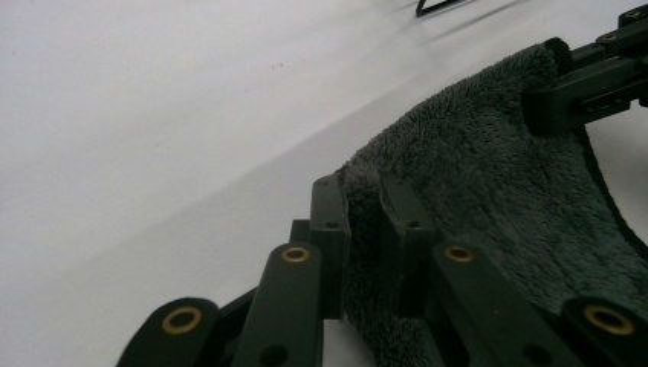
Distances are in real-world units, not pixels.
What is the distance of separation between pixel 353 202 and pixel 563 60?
0.383ft

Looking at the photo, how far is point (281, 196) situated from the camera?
16.5 centimetres

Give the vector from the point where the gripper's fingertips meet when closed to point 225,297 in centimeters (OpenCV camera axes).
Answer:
(-5.1, 4.0, 2.4)

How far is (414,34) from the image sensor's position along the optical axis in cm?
25.0

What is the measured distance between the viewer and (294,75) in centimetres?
20.6

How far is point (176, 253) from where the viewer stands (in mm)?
143

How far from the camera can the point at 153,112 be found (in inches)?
6.87

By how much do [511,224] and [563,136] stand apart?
51mm

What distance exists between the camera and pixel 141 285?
134 mm

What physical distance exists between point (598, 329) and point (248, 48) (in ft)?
0.699

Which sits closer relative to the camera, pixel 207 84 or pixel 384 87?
pixel 207 84

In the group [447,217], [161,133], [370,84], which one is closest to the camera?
[447,217]

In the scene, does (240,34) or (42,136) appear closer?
(42,136)

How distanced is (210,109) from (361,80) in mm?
97

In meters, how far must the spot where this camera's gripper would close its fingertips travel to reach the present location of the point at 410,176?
0.024

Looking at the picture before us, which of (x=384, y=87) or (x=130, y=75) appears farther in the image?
(x=384, y=87)

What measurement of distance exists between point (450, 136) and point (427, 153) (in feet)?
0.054

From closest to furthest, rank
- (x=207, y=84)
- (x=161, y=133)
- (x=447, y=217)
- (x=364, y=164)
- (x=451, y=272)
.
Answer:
(x=451, y=272) < (x=364, y=164) < (x=447, y=217) < (x=161, y=133) < (x=207, y=84)

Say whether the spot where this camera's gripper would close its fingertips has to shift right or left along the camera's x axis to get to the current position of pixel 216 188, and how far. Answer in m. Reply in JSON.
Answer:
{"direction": "left", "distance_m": 0.062}

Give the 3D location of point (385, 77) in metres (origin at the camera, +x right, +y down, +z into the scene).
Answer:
(0.041, -0.071, 0.220)

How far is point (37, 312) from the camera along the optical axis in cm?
12.3

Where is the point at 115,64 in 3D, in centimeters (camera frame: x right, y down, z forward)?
(-11.8, -6.7, 18.5)

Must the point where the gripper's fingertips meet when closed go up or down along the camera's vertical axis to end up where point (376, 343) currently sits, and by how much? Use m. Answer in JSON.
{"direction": "down", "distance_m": 0.042}

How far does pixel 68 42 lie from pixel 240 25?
9.9 centimetres

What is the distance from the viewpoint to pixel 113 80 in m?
0.180

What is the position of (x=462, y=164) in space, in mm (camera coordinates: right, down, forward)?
(58, -8, 139)

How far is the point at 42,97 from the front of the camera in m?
0.167
